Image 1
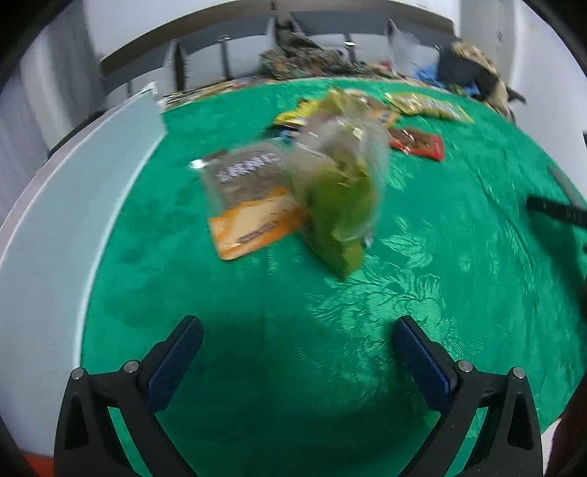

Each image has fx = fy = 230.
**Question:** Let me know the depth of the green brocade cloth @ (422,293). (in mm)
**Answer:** 130

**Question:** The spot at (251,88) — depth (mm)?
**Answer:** 462

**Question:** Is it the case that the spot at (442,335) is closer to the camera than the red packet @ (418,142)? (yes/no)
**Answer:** yes

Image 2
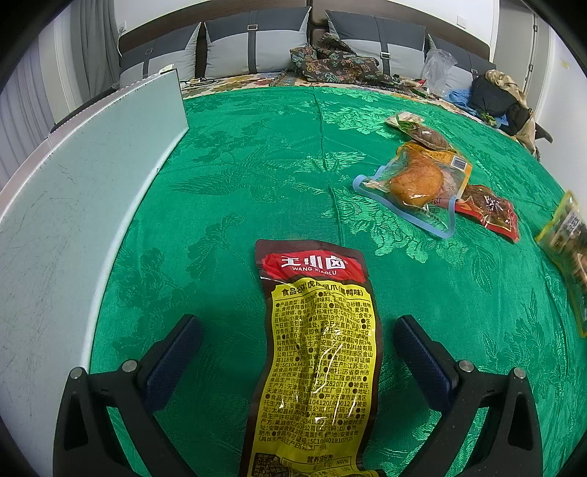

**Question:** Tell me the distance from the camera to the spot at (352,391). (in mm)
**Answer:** 79

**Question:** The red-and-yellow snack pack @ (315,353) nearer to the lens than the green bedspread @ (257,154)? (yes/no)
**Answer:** yes

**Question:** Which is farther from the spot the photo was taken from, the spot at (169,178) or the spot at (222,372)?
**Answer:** spot at (169,178)

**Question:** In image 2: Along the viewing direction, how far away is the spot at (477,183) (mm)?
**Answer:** 199

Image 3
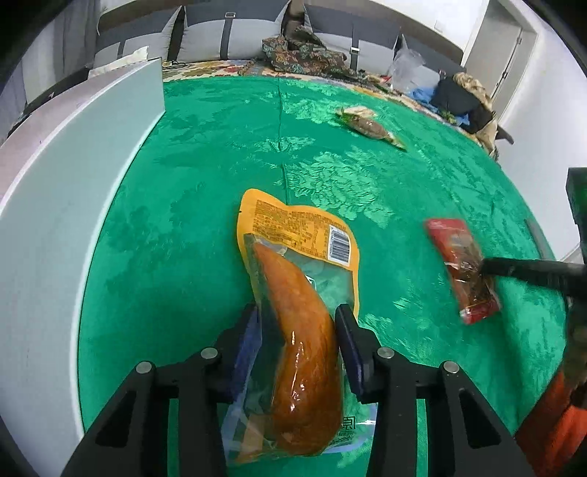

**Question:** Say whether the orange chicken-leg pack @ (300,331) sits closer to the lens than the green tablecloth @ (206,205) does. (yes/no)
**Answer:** yes

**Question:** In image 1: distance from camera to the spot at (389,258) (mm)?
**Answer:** 148

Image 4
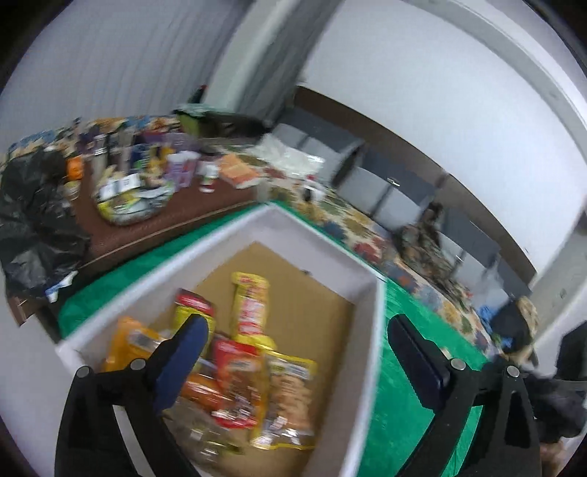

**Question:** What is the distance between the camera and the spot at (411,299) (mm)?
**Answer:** 676

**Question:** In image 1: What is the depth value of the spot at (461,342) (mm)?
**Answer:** 107

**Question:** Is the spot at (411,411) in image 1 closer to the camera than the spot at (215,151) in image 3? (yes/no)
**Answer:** yes

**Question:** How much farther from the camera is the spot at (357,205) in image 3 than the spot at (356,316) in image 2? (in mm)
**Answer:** 102

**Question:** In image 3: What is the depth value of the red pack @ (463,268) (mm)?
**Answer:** 179

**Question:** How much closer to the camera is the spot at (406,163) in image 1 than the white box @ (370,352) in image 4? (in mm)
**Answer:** 94

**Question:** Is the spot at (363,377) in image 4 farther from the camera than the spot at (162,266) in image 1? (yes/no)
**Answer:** yes

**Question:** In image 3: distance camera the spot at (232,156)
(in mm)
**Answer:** 213

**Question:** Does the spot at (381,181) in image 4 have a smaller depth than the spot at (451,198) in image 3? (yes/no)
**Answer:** no

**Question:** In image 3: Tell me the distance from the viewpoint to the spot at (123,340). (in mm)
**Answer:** 107

